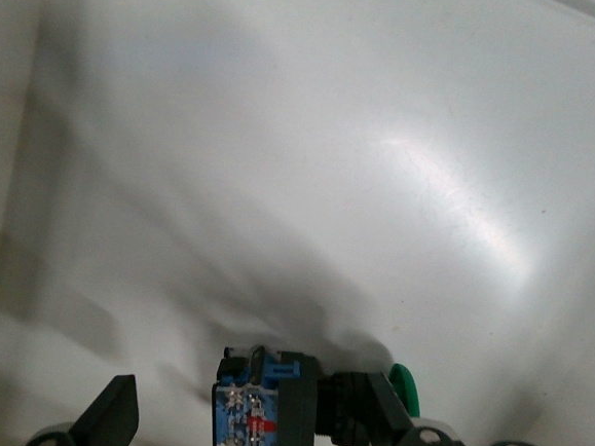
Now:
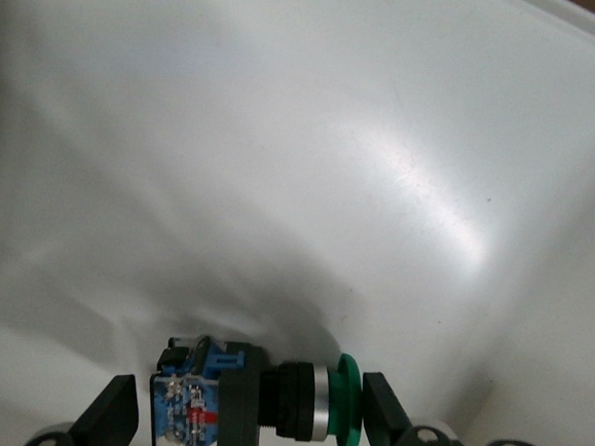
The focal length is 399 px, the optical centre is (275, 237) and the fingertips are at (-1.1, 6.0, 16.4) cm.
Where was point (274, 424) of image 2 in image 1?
[331, 433]
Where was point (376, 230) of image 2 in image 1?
[428, 243]
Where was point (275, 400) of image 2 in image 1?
[333, 409]
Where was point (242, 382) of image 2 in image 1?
[301, 391]
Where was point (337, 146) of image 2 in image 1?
[389, 161]
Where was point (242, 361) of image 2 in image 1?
[298, 371]
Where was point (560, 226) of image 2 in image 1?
out of view
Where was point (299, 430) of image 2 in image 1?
[357, 439]
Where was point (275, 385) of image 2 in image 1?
[333, 395]
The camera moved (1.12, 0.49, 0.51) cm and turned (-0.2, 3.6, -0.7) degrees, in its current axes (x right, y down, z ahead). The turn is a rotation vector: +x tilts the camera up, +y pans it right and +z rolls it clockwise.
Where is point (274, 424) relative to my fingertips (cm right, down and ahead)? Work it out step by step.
Match in image 1: (331, 433)
Lens distortion: small
Without the rotation = (331, 433) rotated by (0.2, -3.6, 0.7) degrees = (303, 430)
Parallax in x = 303 - 274 = 29 px
Pixels from centre = 303 - 275 = 28 px
Depth = (focal length · move right - pixels from centre · move ahead) / parallax = (399 · 1.12 - 28 · 0.51) / 29 = (446.88 - 14.28) / 29 = 432.6 / 29 = 14.9 cm
Right of the camera = (x - centre x) · depth / focal length = (274 - 275) · 14.9 / 399 = 0.0 cm
Down from the camera = (y - centre y) · depth / focal length = (424 - 237) · 14.9 / 399 = 7.0 cm
From the fingertips = (right, down, depth) - fingertips = (0.0, 7.0, 14.9) - (-1.1, 6.0, 16.4) = (1.1, 1.0, -1.5) cm
Between the fingers? yes
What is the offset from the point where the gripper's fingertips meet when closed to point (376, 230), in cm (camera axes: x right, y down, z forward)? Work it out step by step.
Match in image 1: (428, 243)
Lens distortion: small
Without the rotation = (428, 243) rotated by (0.2, -3.6, 0.7) degrees = (400, 243)
Parallax in x = 400 - 376 = 24 px
Pixels from centre = 400 - 275 = 125 px
Depth = (focal length · move right - pixels from centre · move ahead) / parallax = (399 · 1.12 - 125 · 0.51) / 24 = (446.88 - 63.75) / 24 = 383.13 / 24 = 16.0 cm
Right of the camera = (x - centre x) · depth / focal length = (376 - 275) · 16.0 / 399 = 4.1 cm
Down from the camera = (y - centre y) · depth / focal length = (230 - 237) · 16.0 / 399 = -0.3 cm
From the fingertips = (right, down, depth) - fingertips = (4.1, -0.3, 16.0) - (-1.1, 6.0, 16.4) = (5.2, -6.3, -0.4) cm
Between the fingers? no
